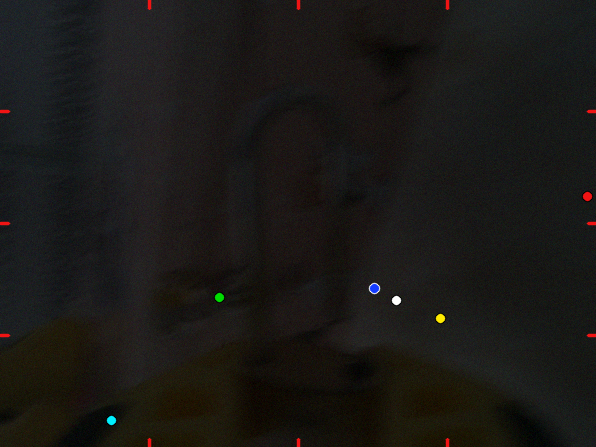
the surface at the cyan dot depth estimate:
0.061 metres
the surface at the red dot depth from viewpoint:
0.088 metres
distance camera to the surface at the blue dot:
0.143 metres
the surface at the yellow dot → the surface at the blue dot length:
0.030 metres
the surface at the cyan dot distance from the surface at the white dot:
0.100 metres
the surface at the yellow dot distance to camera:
0.119 metres
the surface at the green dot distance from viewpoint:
0.112 metres
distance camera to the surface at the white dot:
0.135 metres
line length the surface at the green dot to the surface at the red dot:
0.101 metres
